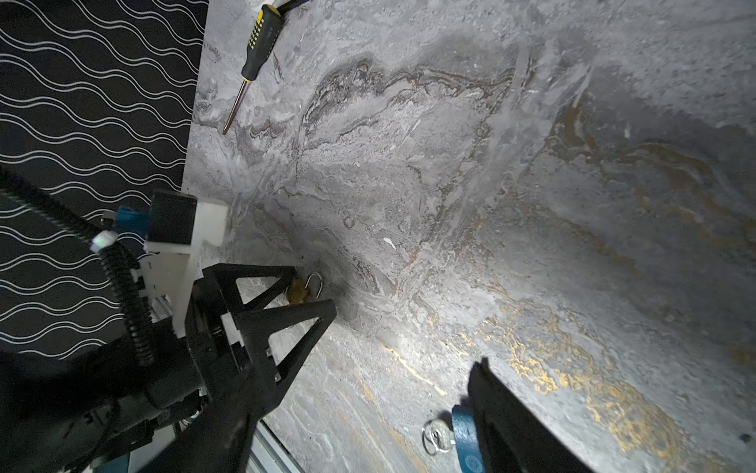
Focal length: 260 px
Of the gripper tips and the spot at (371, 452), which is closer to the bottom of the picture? The spot at (371, 452).
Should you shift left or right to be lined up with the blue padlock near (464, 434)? Right.
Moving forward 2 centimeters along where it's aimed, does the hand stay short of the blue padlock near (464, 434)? Yes.
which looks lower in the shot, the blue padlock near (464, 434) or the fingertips The blue padlock near (464, 434).
